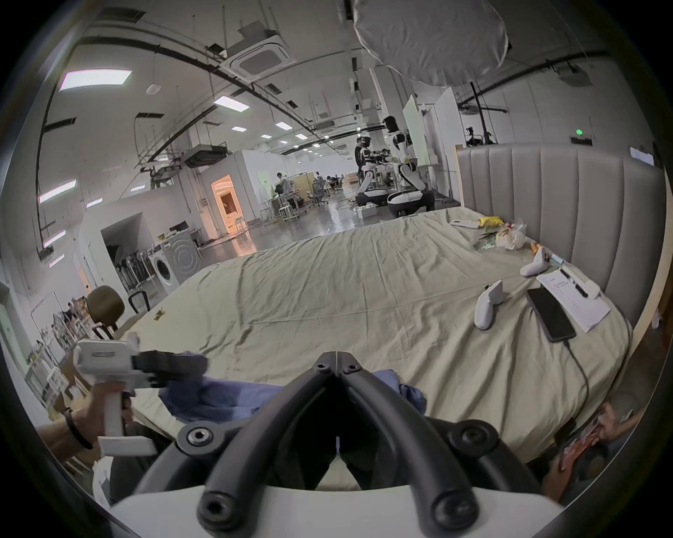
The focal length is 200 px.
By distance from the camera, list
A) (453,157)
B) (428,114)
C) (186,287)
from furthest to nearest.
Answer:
1. (428,114)
2. (453,157)
3. (186,287)

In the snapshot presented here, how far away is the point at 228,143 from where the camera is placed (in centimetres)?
595.8

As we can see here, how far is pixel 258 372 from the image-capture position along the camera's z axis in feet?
1.189

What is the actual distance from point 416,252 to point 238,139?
841.7 centimetres

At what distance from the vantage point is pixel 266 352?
41.3 cm

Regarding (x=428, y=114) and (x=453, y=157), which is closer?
(x=453, y=157)

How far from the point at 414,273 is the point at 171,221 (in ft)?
27.347

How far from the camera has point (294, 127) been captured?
6.380 m

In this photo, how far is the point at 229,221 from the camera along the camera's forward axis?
6994 millimetres

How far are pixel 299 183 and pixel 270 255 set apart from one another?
630.3 centimetres

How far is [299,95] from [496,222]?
849.8 cm

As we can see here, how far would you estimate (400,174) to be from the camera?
2.664 m

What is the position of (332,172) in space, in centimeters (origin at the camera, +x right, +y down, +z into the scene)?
(-15.5, -366.5, 695.0)

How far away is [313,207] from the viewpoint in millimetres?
6426

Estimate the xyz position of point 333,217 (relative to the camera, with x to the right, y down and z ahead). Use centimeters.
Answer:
(-7.6, -116.1, 435.3)

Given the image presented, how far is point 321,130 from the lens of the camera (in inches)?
259.60

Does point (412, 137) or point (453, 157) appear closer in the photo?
point (453, 157)

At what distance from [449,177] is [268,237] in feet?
13.120

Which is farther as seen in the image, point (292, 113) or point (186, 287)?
point (292, 113)

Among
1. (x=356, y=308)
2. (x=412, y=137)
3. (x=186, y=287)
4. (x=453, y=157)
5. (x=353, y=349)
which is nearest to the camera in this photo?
(x=353, y=349)

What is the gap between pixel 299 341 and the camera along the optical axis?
1.404ft

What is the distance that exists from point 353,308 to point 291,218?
5284mm

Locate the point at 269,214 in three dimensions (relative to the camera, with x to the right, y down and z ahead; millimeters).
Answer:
(-2455, -1998, 6885)
